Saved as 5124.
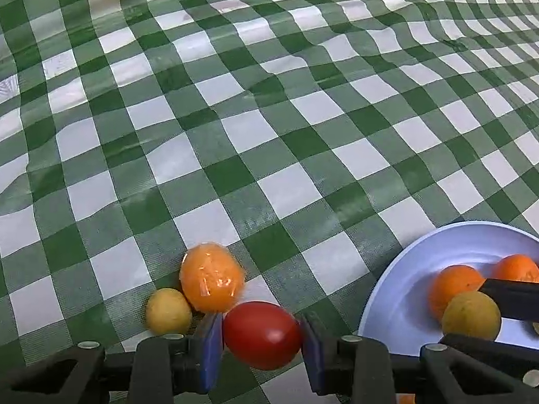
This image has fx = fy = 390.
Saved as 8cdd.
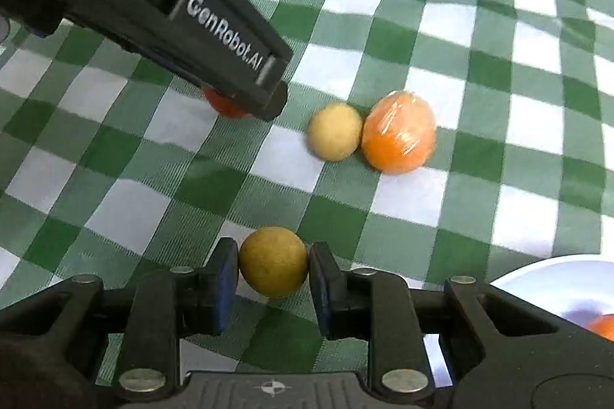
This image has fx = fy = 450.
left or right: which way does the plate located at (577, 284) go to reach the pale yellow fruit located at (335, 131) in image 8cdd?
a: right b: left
b
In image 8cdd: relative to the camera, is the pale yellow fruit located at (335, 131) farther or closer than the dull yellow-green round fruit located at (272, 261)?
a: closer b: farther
b
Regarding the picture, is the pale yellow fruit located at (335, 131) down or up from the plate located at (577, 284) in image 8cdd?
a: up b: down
a
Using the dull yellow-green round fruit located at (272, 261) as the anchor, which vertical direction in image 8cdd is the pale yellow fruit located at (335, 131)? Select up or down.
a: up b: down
a
